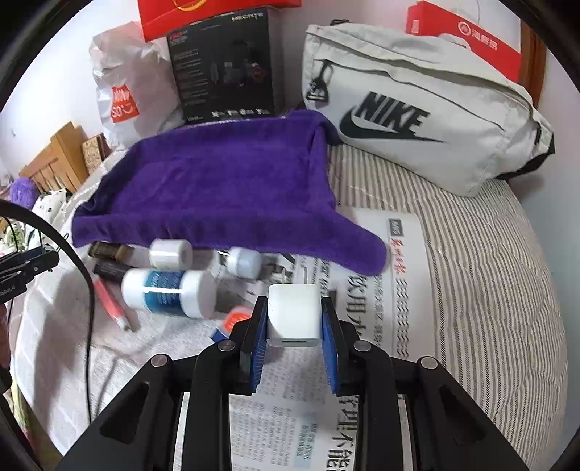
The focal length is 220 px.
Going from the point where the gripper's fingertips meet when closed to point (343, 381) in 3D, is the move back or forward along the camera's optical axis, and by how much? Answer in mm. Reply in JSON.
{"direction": "back", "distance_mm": 70}

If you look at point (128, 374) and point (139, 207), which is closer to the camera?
point (128, 374)

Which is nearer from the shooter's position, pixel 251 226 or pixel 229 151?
pixel 251 226

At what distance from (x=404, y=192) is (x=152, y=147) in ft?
1.323

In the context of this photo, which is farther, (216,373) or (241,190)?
(241,190)

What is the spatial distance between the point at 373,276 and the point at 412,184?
0.514 ft

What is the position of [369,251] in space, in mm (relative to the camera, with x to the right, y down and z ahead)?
(57, 4, 163)

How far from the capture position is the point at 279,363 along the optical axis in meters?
0.135

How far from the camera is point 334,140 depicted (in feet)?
0.977

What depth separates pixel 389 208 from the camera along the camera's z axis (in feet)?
0.730

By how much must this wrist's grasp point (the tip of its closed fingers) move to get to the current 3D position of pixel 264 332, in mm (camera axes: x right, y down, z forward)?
(-14, 0, -39)

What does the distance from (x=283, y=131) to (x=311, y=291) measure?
0.872 ft

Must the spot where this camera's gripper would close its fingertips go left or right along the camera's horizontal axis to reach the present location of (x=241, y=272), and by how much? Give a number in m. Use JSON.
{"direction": "left", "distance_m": 0.042}

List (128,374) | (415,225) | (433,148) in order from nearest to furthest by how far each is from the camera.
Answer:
1. (128,374)
2. (415,225)
3. (433,148)

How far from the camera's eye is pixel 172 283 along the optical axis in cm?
13.8

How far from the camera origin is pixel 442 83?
0.550 ft

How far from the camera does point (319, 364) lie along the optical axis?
134mm

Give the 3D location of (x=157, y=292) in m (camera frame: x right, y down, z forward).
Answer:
(-0.098, 0.033, 0.136)

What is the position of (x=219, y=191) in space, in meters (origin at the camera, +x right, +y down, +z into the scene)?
(-0.086, -0.062, 0.240)

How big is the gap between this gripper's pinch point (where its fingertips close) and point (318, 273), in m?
0.055

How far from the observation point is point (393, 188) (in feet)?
0.802

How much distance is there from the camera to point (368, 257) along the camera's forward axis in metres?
0.165

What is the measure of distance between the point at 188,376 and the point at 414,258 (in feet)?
0.603

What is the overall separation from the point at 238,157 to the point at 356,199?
169 millimetres

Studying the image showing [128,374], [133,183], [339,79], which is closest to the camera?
[128,374]

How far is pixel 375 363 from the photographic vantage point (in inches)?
2.47

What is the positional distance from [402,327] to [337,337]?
0.096 metres
